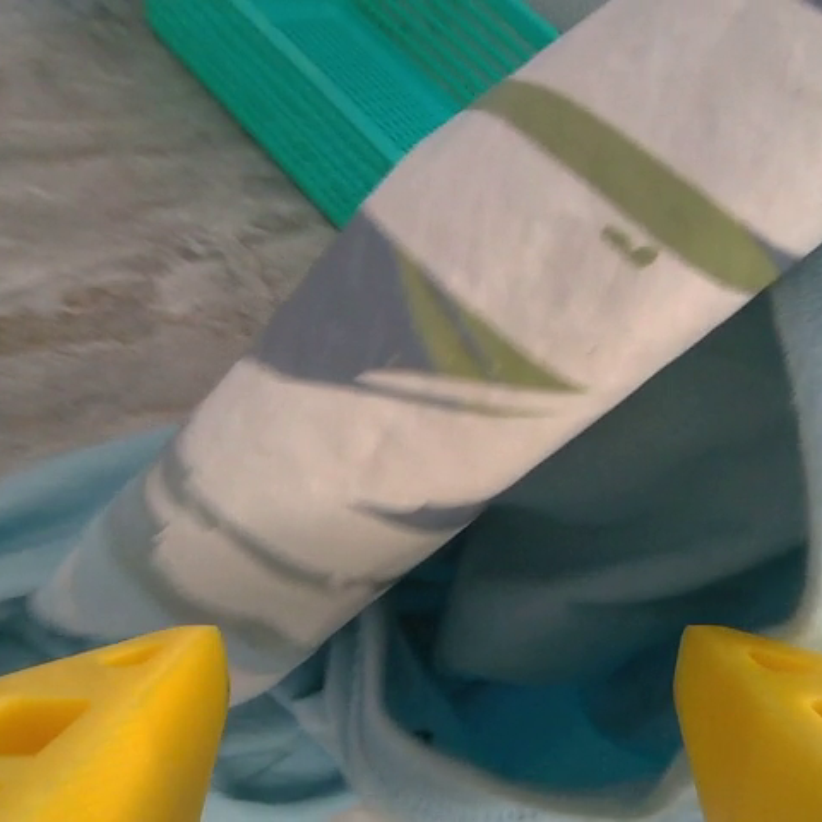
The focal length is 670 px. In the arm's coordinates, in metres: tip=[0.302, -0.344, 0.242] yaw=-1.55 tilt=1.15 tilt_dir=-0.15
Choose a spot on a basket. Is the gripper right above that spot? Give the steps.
Basket: pixel (321, 107)
Where the gripper would land: below the image
Gap right in the image ≈ -0.035 m
Gap up in the image ≈ 0.342 m
Image right, in the arm's axes = (cos(yaw), sin(yaw)) = (cos(-1.55), sin(-1.55)) = (0.021, -1.000)
Image up, in the arm's axes = (-sin(yaw), cos(yaw)) = (1.000, 0.021)
Move = gap right × image right + gap up × image up = -0.035 × (0.021, -1.000) + 0.342 × (1.000, 0.021) = (0.341, 0.042) m
New position = tip + move = (0.302, -0.344) + (0.341, 0.042) = (0.643, -0.302) m
Distance to move = √(0.341² + 0.042²) = 0.344 m
Lined up (within 0.02 m)? 0.344 ≥ 0.02, so no
